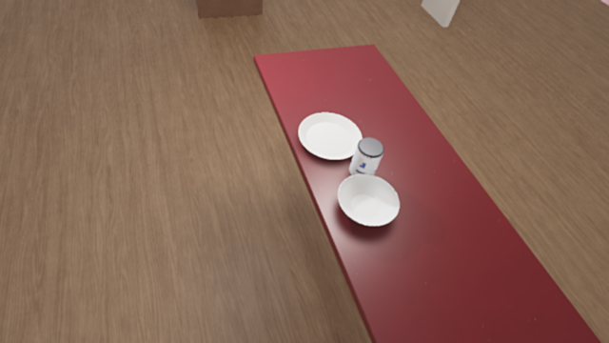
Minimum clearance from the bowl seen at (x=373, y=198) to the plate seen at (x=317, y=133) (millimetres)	80 mm
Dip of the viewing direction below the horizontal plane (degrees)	50°
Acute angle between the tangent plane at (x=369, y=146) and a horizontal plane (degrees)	0°
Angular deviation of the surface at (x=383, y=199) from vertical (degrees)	57°
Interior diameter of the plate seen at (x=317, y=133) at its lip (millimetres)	192 mm
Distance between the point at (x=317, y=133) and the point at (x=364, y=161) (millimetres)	220 mm
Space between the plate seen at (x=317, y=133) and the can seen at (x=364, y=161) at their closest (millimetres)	14 mm
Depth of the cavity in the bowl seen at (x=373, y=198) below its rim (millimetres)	37 mm
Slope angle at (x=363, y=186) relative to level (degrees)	35°
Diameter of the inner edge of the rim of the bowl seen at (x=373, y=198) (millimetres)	162 mm
